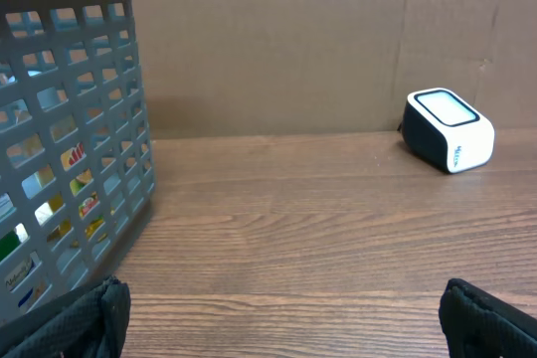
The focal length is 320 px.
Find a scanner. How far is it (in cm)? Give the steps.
Position in the image: (447, 129)
Edge pixels: (406, 102), (486, 162)
Size in pixels = √((486 − 406)² + (162 − 102)²) = 100 px
Real size ≈ 14.7 cm
Depth = focal length × real size ÷ size in pixels = 320 × 14.7 ÷ 100 = 47.0 cm
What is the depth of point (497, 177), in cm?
45.1
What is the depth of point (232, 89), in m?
0.606
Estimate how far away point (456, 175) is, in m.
0.462
